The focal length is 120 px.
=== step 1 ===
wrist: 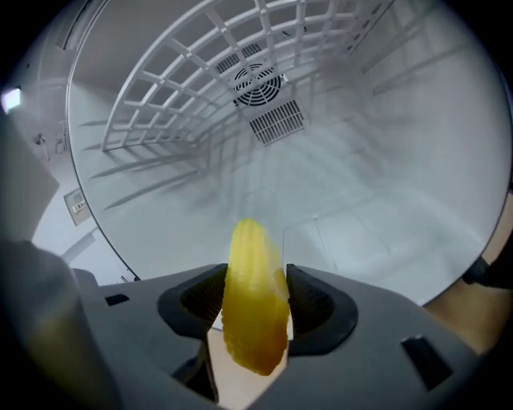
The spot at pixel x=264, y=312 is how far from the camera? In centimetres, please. Around 8 cm.
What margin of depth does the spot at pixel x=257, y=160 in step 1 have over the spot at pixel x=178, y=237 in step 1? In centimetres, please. Around 7 cm.
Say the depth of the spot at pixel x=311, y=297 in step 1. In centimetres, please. Around 7 cm.
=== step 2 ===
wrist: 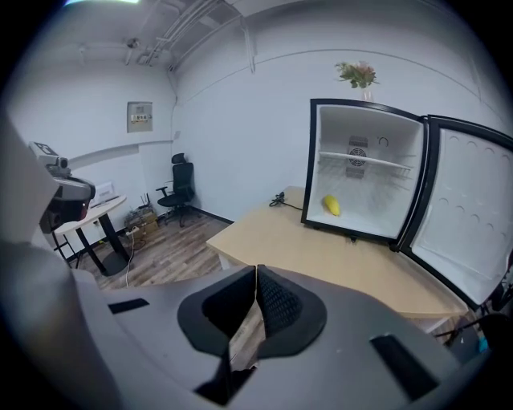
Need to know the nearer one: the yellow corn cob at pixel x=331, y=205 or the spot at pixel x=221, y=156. The yellow corn cob at pixel x=331, y=205.
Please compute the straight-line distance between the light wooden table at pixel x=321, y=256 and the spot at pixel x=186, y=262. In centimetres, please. Around 139 cm.
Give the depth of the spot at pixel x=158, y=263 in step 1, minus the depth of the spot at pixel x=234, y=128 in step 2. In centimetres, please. -120 cm.
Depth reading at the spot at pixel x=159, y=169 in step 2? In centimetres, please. Around 191 cm.
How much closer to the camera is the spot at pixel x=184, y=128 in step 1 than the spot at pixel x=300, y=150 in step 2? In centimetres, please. 87 cm.
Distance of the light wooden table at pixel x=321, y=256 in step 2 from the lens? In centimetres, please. Around 34 cm.
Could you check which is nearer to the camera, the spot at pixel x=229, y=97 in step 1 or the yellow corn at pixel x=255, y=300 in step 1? The yellow corn at pixel x=255, y=300 in step 1.
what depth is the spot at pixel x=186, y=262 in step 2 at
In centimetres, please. Around 117 cm.
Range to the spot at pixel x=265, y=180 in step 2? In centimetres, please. Around 135 cm.
